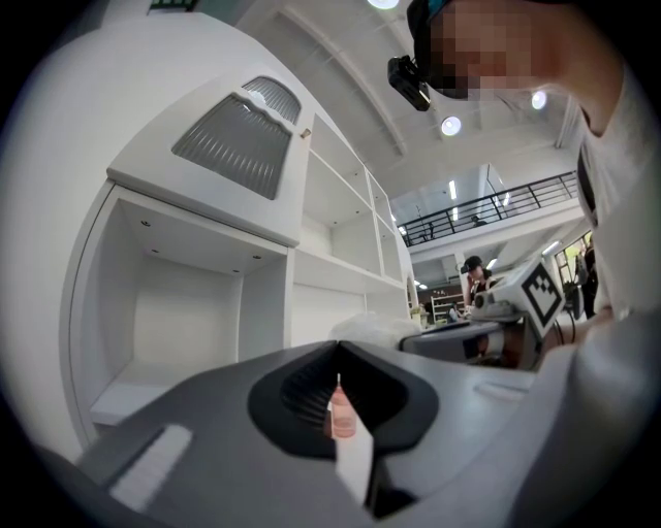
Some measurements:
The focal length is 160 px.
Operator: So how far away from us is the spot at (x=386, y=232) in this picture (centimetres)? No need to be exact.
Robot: 84 centimetres
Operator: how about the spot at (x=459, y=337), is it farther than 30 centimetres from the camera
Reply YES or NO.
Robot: NO
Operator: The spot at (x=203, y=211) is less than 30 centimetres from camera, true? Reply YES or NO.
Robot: YES
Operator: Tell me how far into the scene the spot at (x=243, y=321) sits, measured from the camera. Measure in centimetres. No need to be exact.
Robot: 34 centimetres
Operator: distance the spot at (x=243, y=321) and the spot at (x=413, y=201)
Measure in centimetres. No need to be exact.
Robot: 662 centimetres
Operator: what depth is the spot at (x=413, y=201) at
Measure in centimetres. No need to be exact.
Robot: 544 centimetres
